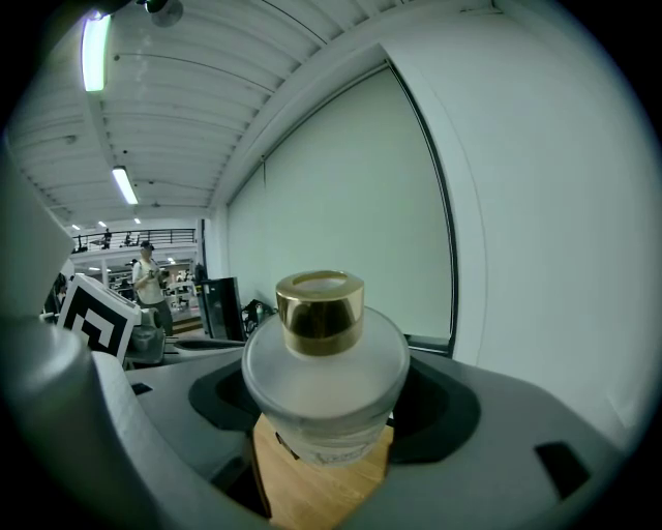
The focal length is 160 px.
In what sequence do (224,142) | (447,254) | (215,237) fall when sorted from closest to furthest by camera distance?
(447,254) → (224,142) → (215,237)

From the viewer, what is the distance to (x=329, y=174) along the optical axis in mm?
1125

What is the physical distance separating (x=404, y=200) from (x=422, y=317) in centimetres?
67.6

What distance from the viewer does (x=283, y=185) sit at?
59.50 inches

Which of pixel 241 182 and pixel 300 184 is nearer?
pixel 300 184

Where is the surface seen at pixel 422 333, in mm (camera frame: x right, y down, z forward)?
(535, 380, 797)

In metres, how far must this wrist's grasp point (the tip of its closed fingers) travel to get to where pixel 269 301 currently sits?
1.960

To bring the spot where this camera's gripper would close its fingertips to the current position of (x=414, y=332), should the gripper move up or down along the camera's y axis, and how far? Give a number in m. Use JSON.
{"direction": "down", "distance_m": 0.329}

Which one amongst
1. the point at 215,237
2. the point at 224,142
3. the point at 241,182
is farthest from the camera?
the point at 215,237

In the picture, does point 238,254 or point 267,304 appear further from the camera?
point 238,254

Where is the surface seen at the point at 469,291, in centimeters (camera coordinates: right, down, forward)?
(53.9, 8.9, 48.9)

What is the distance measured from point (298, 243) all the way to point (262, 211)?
87.3cm

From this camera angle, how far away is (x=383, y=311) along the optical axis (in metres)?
0.947

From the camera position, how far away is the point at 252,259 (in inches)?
82.19

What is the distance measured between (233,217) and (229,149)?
47.76 inches

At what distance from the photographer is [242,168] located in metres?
1.924

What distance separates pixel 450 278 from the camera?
69.8 cm

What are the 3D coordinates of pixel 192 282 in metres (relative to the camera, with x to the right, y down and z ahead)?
(-3.583, 0.352, 3.296)

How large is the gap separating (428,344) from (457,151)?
1.179 m

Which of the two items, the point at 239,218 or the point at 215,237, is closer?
the point at 239,218

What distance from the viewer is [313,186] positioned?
123.7cm

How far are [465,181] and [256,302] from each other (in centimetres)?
225.5

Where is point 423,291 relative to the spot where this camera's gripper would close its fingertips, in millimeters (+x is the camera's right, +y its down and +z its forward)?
(521, 74, 682)

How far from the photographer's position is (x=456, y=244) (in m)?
0.663

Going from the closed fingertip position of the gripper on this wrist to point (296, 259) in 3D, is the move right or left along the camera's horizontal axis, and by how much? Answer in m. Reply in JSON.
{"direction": "left", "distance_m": 0.315}

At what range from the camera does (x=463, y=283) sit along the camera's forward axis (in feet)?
1.644

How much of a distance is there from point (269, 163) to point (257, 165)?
0.393 meters
